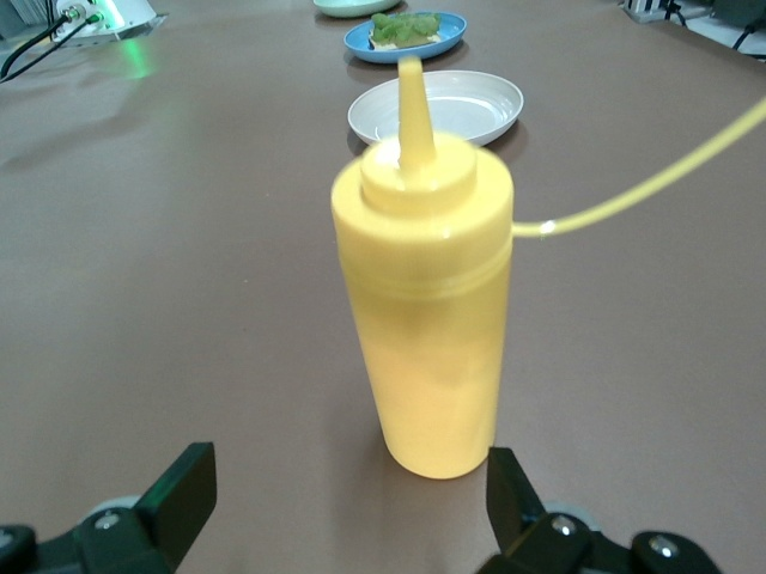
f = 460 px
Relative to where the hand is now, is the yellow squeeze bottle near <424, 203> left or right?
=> right
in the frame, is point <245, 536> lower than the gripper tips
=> yes
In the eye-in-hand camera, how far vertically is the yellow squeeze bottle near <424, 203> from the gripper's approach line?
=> 87 millimeters up
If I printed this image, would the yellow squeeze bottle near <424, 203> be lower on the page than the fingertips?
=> no
